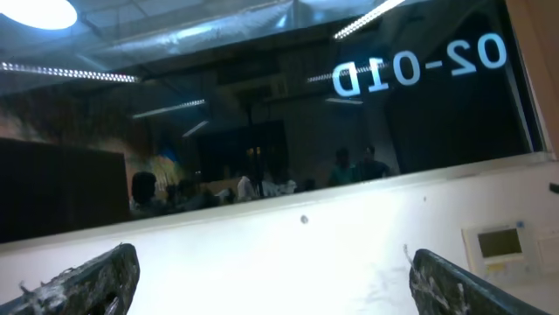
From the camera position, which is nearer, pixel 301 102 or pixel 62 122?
pixel 301 102

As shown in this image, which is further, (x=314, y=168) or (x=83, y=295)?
(x=314, y=168)

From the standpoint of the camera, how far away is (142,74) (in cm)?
78.1

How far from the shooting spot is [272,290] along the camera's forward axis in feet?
2.17

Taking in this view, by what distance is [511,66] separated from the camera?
676 mm

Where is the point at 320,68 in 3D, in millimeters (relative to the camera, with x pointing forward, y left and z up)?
(730, -111, 226)

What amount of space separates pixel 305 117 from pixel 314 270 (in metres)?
0.37

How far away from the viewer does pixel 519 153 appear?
2.146 feet

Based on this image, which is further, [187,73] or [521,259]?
[187,73]

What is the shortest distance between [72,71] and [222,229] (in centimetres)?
62.6

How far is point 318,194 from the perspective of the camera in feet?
2.23

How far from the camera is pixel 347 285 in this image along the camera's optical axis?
0.65m

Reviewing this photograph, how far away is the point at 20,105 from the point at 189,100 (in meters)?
0.50

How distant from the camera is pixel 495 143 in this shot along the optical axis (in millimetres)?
664

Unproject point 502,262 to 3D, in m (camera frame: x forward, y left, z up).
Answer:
(0.597, -0.480, -0.224)

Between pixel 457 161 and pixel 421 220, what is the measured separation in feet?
0.56

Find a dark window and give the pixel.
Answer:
(263, 131)

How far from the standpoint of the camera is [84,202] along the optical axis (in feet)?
2.53
